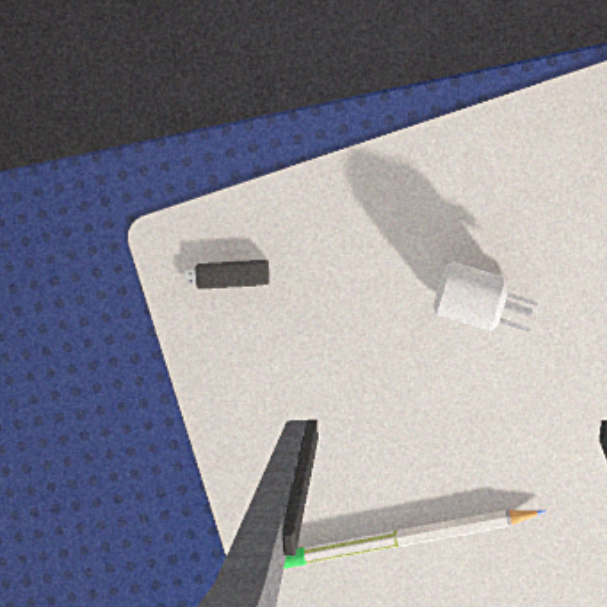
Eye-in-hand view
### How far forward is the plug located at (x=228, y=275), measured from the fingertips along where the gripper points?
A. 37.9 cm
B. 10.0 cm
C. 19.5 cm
C. 19.5 cm

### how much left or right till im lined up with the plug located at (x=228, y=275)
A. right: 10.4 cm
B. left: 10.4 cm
B. left: 10.4 cm

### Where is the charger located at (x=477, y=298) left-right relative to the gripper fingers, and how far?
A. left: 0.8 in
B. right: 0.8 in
B. right: 0.8 in

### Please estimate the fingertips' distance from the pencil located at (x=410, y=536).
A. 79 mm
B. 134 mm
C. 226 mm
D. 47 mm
C. 226 mm

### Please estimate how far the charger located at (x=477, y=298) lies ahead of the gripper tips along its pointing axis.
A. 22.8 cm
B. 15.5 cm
B. 15.5 cm

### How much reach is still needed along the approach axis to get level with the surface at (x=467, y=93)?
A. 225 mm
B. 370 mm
A. 225 mm

